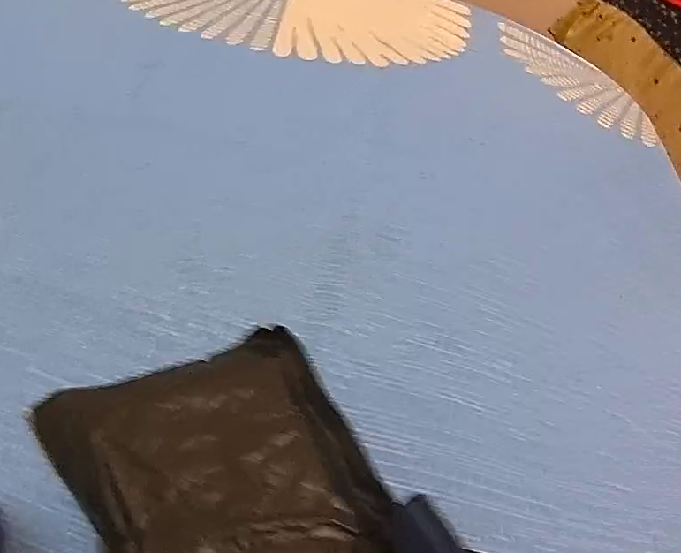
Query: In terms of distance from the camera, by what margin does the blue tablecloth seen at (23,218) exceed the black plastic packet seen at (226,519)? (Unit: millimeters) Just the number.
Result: 53
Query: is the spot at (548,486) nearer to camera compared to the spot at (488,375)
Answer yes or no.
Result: yes
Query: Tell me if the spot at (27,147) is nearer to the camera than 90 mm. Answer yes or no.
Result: no
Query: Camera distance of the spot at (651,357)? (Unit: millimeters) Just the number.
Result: 184
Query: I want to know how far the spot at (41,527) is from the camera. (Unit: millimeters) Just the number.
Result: 95
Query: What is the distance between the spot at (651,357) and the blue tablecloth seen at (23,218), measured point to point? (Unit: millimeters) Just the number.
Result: 229
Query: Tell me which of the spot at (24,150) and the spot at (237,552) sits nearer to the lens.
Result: spot at (237,552)
